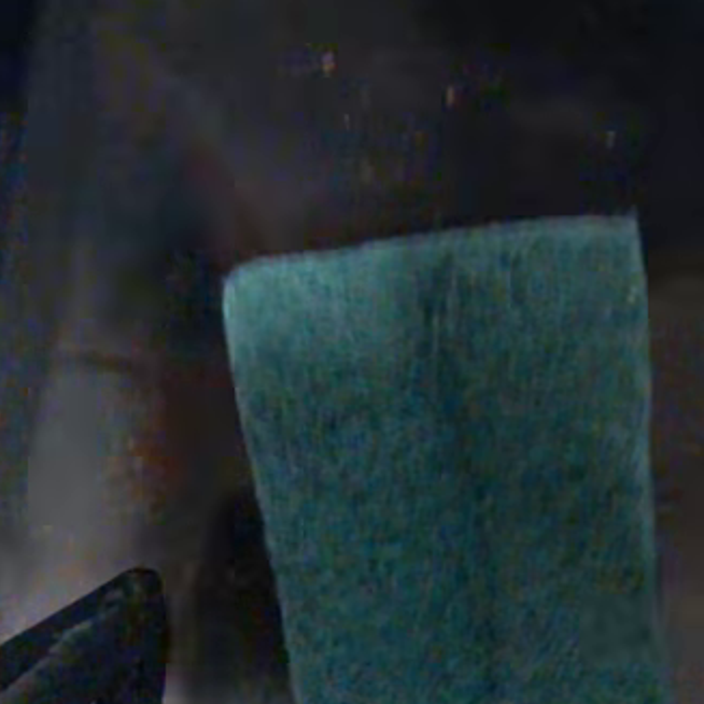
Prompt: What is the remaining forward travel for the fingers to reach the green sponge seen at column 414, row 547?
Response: 1.7cm

